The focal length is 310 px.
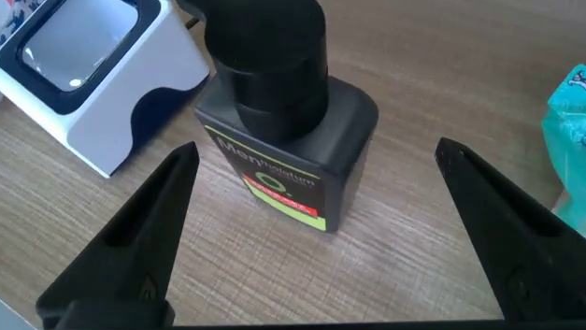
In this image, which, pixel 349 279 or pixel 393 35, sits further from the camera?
pixel 393 35

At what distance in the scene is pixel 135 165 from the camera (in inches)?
9.10

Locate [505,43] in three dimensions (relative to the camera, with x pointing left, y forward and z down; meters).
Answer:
(-0.172, 0.245, -0.099)

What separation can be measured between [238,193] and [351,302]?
0.338ft

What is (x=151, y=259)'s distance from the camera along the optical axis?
0.258 feet

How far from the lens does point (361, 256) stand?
19.3 cm

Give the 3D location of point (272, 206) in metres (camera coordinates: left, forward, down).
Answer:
(0.014, 0.205, 0.028)

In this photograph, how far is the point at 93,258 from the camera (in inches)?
2.72

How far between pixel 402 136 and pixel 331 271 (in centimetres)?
10.8

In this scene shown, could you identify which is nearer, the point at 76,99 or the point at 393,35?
the point at 76,99

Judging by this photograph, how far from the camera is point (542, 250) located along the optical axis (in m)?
0.068

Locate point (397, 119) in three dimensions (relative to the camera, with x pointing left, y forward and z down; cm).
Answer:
(-7.8, 22.8, -3.4)

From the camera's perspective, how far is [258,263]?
7.73 inches

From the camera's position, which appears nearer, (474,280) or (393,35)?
(474,280)

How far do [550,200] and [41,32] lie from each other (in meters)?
0.352

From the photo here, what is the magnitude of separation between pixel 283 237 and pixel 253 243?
0.020 m

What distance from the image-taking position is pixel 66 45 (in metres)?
0.200

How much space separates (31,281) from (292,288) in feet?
0.572

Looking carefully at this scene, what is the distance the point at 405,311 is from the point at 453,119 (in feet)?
0.452

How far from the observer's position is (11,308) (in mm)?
191

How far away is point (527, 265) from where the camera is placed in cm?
7.2
